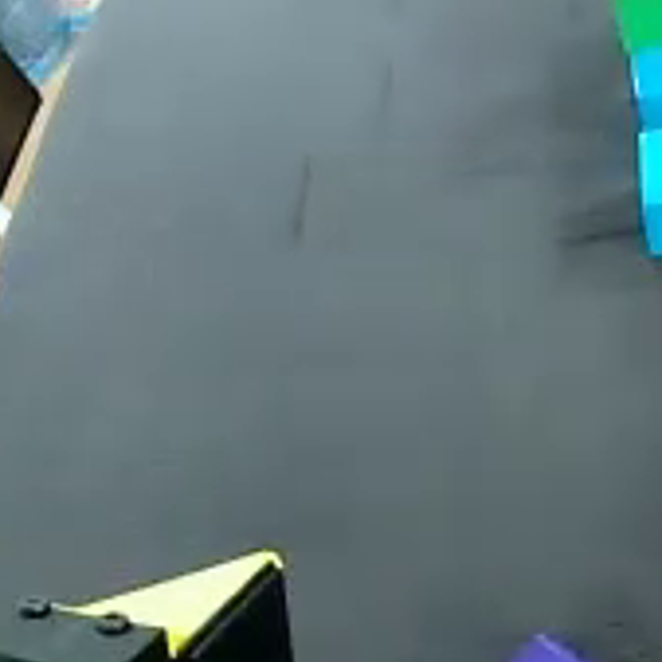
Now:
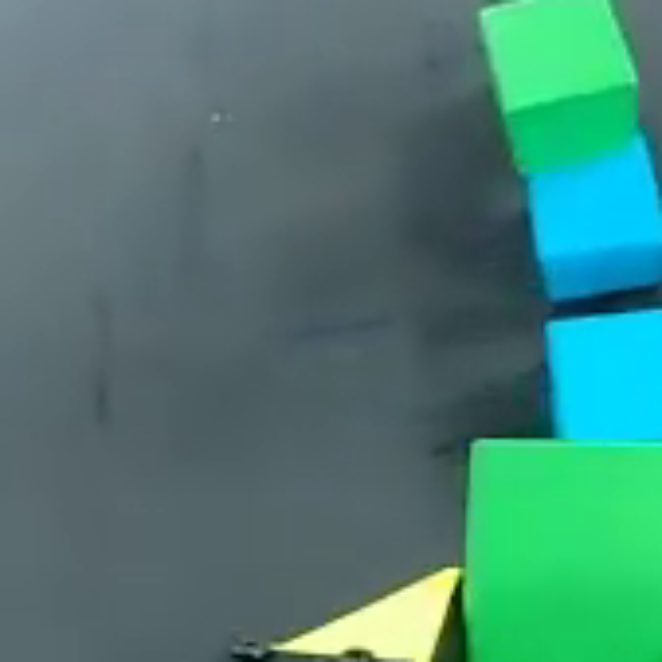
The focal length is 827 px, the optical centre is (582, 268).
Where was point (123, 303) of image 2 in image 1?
[324, 162]
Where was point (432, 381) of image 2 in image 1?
[558, 202]
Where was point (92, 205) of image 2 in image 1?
[303, 103]
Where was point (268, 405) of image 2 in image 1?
[432, 220]
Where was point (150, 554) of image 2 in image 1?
[323, 324]
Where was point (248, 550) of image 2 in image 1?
[403, 316]
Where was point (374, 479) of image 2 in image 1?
[507, 264]
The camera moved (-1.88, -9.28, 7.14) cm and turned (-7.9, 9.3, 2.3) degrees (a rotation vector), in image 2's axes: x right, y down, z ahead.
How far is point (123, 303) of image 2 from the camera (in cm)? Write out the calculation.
Match in image 1: (324, 162)
Lens distortion: too large to triangulate
Depth ≈ 22.7 cm
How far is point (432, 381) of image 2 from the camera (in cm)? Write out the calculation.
Match in image 1: (558, 202)
Lens distortion: small
Without the rotation = (558, 202) rotated by (7.9, -9.3, -2.3) degrees = (415, 86)
Shift in y = 86 - 381 = -295 px
Pixels from centre = 86 - 268 = -182 px
Depth = (focal length · move down - pixels from centre · move ahead) / shift = (827 · (-9.28) - (-182) · 7.14) / (-295) = (-7674.56 - (-1299.48)) / (-295) = -6375.08 / (-295) = 21.6 cm
